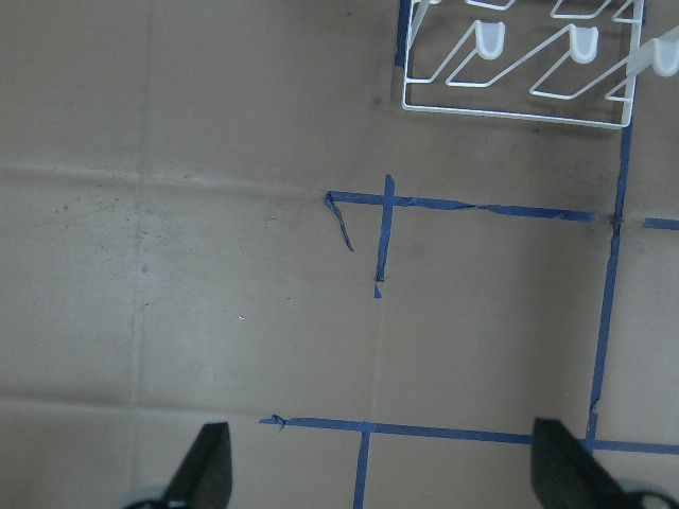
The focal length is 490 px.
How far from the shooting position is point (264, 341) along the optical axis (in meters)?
0.52

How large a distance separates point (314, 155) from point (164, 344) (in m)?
0.25

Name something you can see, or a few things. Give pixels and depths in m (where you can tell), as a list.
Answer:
- brown paper table [192, 212]: 0.505 m
- white wire rack [488, 40]

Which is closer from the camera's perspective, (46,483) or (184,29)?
(184,29)

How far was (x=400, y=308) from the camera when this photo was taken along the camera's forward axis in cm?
51.4

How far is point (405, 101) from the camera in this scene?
49.9 cm

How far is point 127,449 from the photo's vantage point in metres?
0.52

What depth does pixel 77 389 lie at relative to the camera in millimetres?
518

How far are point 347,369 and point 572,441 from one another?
0.40 meters

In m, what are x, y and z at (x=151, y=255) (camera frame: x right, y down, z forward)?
(-0.196, 0.000, 0.508)

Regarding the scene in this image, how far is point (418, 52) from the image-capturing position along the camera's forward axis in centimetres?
49.6

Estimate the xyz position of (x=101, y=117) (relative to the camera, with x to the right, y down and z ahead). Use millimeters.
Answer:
(-243, -139, 498)

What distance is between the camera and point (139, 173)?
0.50 m

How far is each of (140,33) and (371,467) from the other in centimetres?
50.6

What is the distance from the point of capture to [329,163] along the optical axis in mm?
503

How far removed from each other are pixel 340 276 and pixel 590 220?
0.869 ft
